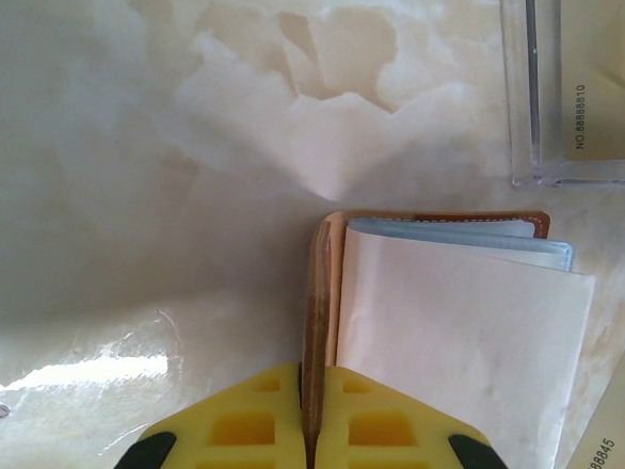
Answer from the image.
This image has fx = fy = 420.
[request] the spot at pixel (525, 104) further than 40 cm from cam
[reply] No
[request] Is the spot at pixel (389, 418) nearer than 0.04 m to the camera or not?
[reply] No
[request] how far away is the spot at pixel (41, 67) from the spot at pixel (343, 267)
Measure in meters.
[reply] roughly 0.09 m
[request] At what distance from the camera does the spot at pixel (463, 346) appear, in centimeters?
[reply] Somewhere near 12 cm.
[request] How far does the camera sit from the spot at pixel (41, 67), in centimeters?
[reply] 9 cm from the camera.
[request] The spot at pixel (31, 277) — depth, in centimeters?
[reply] Approximately 9 cm.
